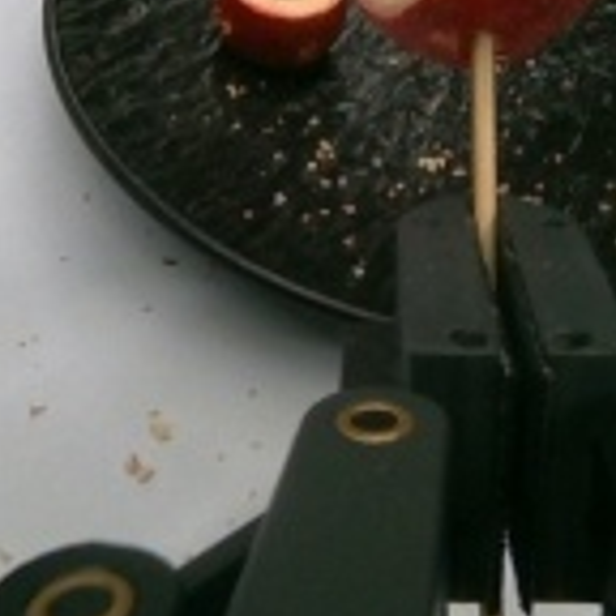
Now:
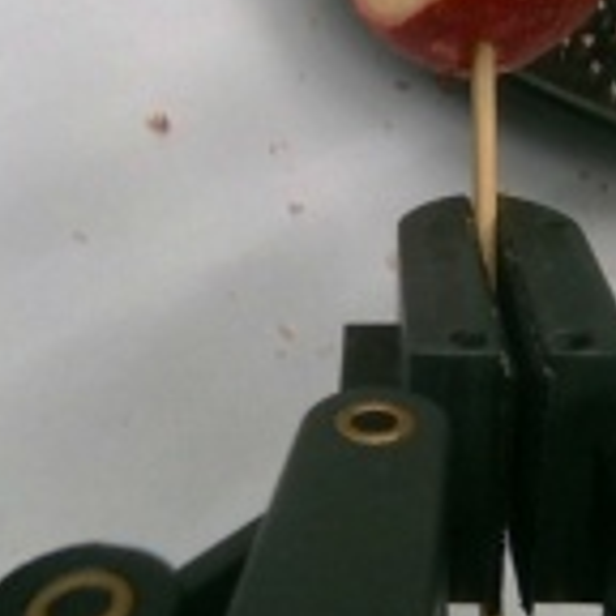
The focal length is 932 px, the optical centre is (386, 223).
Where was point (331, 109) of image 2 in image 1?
[92, 293]
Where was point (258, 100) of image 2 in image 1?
[16, 290]
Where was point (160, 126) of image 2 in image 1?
out of view
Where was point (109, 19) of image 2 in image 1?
out of view
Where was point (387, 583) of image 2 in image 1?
on the gripper
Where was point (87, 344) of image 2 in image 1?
out of view
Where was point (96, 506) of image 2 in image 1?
out of view
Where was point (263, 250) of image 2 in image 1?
out of view
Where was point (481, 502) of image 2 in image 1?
on the gripper
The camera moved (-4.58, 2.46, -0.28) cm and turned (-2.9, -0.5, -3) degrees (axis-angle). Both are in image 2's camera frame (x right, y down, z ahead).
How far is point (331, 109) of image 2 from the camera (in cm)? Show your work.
Same point in image 1: (92, 293)
Lens distortion: small
Corrected for the turn = (92, 293) rotated by (2.9, 0.5, 3) degrees = (100, 230)
Shift in x = 100 − 331 = -231 px
Pixels from centre = 100 − 386 = -286 px
Depth = (focal length × move right − pixels from centre × move ahead) ÷ shift = (932 × (-4.58) − (-286) × (-0.28)) ÷ (-231) = (-4268.56 − 80.08) ÷ (-231) = -4348.64 ÷ (-231) = 18.8 cm
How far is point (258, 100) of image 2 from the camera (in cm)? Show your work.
Same point in image 1: (16, 290)
Lens distortion: small
Corrected for the turn = (16, 290) rotated by (2.9, 0.5, 3) degrees = (24, 223)
Shift in x = 24 − 258 = -234 px
Pixels from centre = 24 − 386 = -362 px
Depth = (focal length × move right − pixels from centre × move ahead) ÷ shift = (932 × (-4.58) − (-362) × (-0.28)) ÷ (-234) = (-4268.56 − 101.36) ÷ (-234) = -4369.92 ÷ (-234) = 18.7 cm
